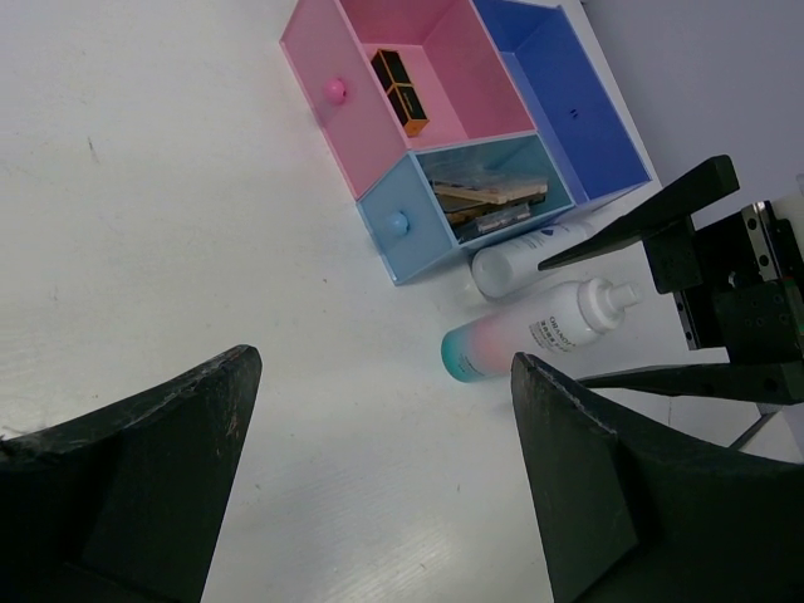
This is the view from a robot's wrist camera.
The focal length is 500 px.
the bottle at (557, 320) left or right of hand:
right
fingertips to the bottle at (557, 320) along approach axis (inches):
4.1
